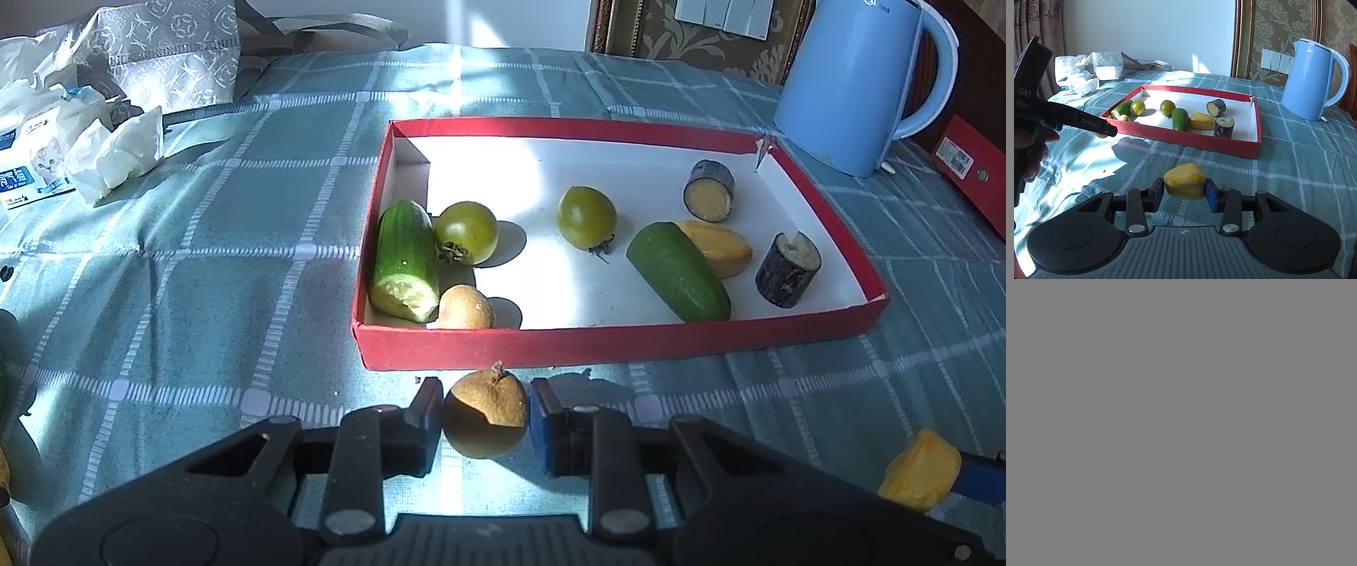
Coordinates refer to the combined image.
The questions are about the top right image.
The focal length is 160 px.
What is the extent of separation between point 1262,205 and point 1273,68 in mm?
713

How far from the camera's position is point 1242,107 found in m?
0.380

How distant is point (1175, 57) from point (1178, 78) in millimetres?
291

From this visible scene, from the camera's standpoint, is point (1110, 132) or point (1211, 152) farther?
point (1211, 152)

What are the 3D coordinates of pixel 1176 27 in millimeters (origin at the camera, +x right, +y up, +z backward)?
(-40, 578, -654)

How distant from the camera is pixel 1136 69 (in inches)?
25.87

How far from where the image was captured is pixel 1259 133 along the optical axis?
254 millimetres

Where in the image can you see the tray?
(1196, 140)

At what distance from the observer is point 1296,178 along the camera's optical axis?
0.715 feet

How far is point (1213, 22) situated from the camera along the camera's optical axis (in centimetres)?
58.0

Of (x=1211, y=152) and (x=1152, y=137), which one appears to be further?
(x=1152, y=137)

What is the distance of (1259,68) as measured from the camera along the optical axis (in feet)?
1.975

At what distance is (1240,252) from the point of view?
4.3cm

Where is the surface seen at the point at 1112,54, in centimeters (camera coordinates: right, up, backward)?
(-28.7, 35.4, -53.0)

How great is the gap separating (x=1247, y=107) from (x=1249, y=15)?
0.455 m

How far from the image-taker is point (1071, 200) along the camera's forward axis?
18.6 cm

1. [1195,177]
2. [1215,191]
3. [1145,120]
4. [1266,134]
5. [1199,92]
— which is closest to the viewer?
[1215,191]

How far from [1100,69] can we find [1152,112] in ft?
1.405
